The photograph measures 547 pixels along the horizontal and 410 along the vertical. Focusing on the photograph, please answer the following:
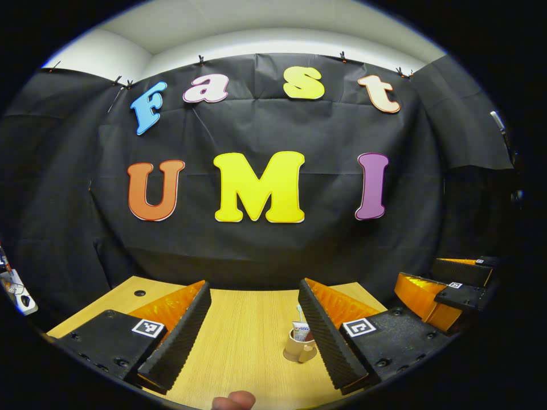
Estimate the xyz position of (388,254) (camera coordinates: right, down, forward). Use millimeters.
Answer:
(350, 165, 449)

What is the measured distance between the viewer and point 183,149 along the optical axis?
0.410 metres

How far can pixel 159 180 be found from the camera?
0.418 m

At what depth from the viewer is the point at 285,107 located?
399 millimetres

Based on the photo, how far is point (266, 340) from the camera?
0.288 metres

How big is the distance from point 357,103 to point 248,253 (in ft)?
1.818

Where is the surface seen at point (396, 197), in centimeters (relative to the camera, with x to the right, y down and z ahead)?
(34.8, -2.5, 42.8)

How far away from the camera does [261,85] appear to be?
387 mm

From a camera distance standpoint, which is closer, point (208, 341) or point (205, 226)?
point (208, 341)

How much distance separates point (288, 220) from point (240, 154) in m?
0.217

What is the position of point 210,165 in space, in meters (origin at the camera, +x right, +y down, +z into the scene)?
(-0.155, -0.111, 0.425)

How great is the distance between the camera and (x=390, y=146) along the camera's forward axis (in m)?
0.410

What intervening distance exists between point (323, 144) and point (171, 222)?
456mm

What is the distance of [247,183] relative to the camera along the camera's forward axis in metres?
0.432

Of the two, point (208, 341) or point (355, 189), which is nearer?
point (208, 341)

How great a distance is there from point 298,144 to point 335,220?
0.233 m

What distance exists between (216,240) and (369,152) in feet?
1.582

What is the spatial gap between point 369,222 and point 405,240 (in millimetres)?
144

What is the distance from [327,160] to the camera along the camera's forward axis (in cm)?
42.3

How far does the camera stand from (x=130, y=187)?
1.345ft
